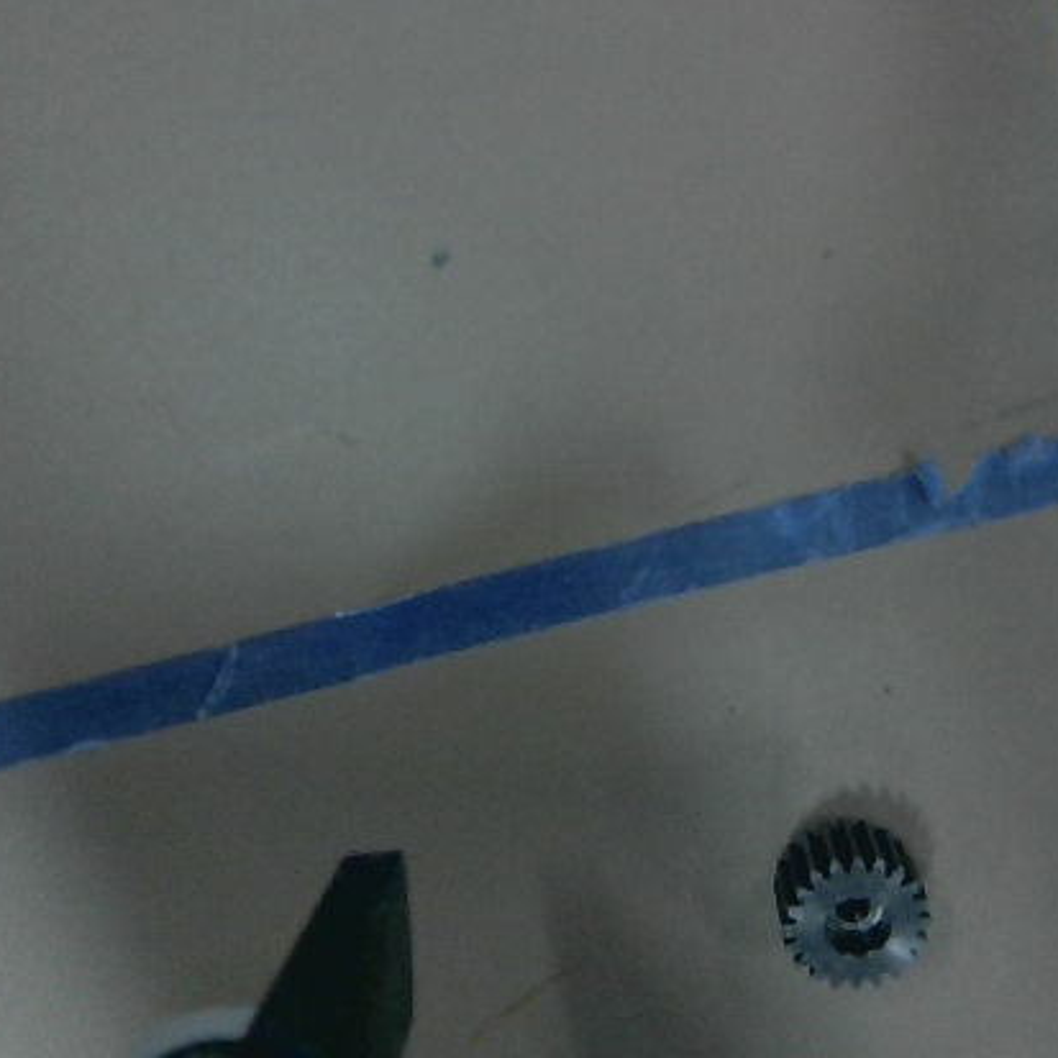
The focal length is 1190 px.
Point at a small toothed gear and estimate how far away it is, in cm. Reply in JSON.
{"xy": [854, 915], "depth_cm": 17.6}
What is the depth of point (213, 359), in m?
0.16
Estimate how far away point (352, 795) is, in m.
0.18
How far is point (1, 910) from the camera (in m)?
0.18
